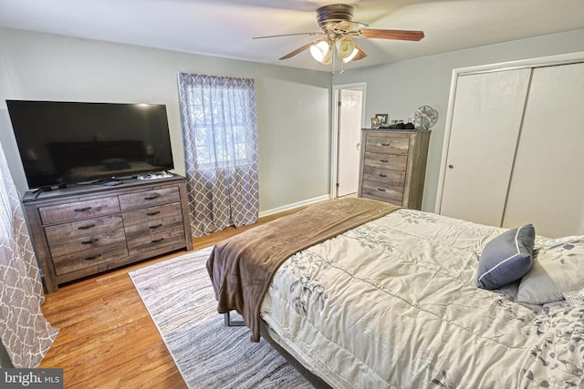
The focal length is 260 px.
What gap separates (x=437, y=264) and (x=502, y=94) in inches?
103

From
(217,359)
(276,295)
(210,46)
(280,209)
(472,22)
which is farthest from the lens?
(280,209)

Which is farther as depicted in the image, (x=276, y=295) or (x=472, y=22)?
(x=472, y=22)

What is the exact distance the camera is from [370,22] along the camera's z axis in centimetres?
221

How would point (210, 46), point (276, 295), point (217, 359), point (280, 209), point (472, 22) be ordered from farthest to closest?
1. point (280, 209)
2. point (210, 46)
3. point (472, 22)
4. point (217, 359)
5. point (276, 295)

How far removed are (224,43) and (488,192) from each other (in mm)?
3498

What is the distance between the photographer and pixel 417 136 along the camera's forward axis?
3.28 meters

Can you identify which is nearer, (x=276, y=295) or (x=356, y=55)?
(x=276, y=295)

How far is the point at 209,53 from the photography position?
10.5ft

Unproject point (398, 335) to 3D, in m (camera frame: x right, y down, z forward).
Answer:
(0.41, 0.54, 1.01)

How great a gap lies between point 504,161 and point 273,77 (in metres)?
3.16

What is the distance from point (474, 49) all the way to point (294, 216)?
291cm

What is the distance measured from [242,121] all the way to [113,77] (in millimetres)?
1483

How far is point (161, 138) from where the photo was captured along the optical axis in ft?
9.64

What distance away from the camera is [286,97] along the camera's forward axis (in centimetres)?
411

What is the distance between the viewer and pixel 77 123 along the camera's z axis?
8.00 feet

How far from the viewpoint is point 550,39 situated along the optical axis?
2594 mm

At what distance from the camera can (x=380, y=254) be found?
156 centimetres

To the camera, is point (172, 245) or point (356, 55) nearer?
point (356, 55)

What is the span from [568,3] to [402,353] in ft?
8.70

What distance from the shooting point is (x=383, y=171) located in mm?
3625

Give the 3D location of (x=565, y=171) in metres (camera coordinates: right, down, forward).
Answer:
(2.82, -0.24, 2.72)

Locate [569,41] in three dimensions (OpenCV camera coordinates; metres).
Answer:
(2.64, -1.46, 2.51)
